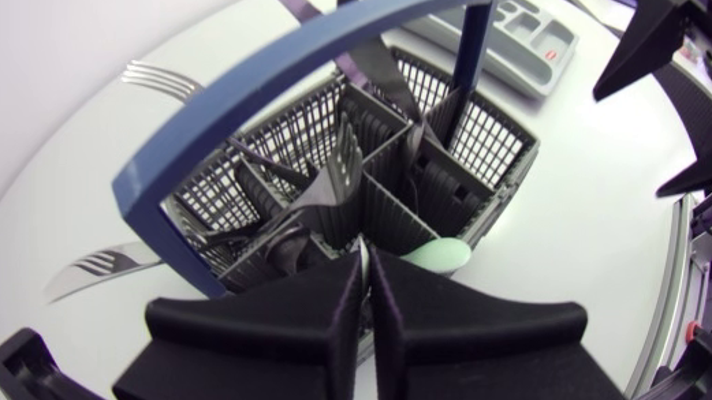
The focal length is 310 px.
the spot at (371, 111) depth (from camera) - 22.3 cm
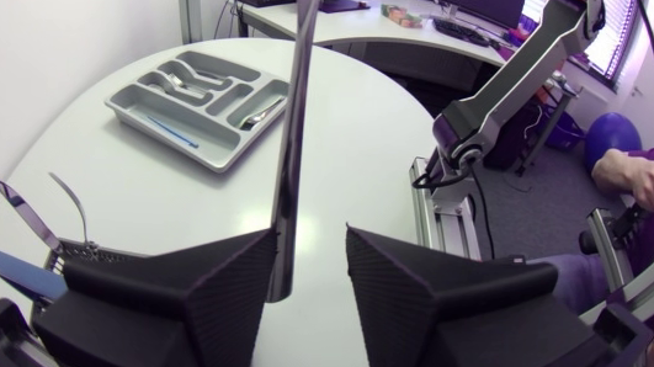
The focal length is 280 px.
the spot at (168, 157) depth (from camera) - 44.5 cm
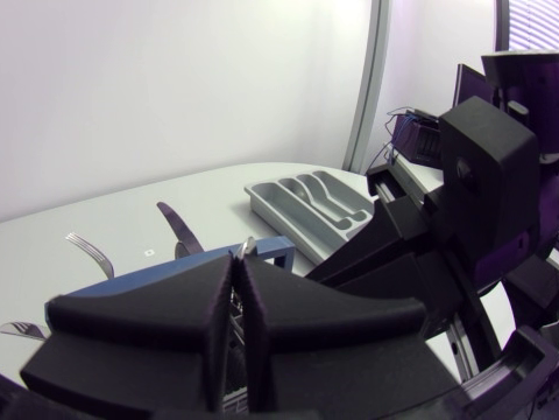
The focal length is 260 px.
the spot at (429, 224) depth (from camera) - 11.7 cm
